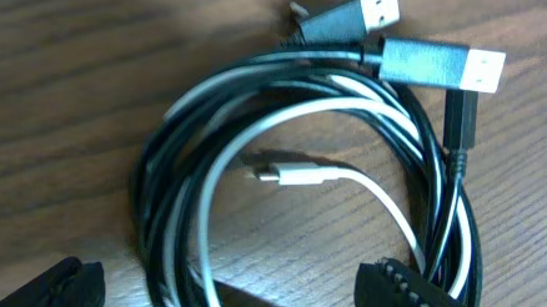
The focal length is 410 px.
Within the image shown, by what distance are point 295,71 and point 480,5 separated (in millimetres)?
102

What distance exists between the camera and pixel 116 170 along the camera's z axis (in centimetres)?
12.9

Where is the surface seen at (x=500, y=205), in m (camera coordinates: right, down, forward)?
(0.094, 0.021, 0.180)

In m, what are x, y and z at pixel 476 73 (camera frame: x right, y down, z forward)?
(0.064, -0.026, 0.135)

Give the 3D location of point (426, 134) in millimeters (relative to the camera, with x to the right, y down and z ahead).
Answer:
(53, -7, 149)

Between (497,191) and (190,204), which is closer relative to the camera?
(190,204)

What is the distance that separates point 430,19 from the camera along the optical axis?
0.173 metres

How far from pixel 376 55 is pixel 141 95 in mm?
79

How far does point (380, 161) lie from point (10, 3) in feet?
0.465

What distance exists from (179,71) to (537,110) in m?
0.157

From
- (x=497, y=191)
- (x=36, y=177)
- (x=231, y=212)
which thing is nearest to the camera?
(x=36, y=177)

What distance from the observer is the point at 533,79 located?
0.190 meters

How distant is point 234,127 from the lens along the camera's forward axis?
0.132 metres

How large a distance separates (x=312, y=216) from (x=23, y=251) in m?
0.097

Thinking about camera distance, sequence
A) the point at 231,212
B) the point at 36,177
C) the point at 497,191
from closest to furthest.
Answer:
the point at 36,177 → the point at 231,212 → the point at 497,191

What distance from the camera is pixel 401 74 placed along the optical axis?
0.446 feet

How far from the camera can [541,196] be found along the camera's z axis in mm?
188

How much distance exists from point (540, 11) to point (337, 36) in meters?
0.117

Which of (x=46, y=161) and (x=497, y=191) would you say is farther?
(x=497, y=191)

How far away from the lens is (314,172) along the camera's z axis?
144 mm

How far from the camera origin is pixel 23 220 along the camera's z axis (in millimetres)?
119

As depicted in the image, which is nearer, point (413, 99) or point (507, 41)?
point (413, 99)

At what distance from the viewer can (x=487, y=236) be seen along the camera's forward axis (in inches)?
6.99
